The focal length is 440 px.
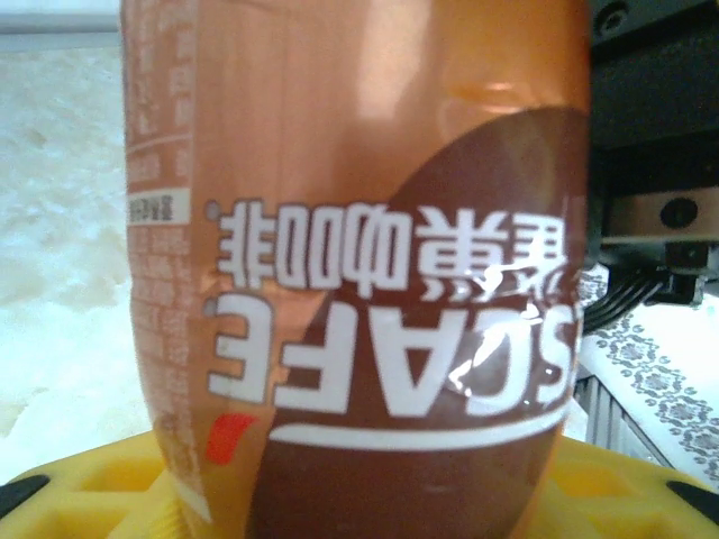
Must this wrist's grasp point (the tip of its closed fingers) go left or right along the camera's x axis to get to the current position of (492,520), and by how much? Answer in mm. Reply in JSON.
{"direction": "right", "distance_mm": 17}

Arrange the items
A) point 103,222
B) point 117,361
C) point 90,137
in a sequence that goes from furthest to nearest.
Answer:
point 90,137, point 103,222, point 117,361

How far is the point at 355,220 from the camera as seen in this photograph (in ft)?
0.168

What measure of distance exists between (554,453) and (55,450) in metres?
0.283

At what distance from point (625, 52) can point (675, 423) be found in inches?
30.35

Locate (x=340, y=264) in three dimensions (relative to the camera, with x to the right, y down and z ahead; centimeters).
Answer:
(-0.1, -0.1, 5.2)

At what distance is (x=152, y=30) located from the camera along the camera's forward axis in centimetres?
5.7

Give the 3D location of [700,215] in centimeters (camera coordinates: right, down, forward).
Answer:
(6.7, -1.1, 8.4)

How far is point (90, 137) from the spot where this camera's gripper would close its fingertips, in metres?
0.377

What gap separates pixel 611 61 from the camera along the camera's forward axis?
0.089m

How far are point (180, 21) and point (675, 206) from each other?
9.4 cm

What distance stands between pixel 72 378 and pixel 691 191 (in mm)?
315

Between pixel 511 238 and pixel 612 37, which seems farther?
pixel 612 37

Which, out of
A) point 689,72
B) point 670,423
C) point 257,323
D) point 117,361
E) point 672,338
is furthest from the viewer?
point 670,423

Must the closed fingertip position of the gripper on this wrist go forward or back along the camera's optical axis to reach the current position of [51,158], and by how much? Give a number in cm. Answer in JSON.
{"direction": "forward", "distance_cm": 24.1}

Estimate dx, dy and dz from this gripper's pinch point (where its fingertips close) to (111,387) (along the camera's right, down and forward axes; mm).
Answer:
(-156, 40, 189)

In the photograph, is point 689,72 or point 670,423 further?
point 670,423

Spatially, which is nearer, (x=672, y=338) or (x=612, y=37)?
(x=612, y=37)

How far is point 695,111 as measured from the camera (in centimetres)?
7.8

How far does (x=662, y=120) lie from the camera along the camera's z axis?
3.23 inches

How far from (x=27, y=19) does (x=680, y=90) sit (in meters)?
0.501

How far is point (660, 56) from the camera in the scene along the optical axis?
8.2 centimetres

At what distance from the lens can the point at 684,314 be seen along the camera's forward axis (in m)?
0.589

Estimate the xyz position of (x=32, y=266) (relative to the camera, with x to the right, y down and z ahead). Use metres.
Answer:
(-0.212, -0.004, 0.289)

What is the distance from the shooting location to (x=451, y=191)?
0.052 m

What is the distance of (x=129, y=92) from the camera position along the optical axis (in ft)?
0.201

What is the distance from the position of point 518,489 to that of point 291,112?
5.6cm
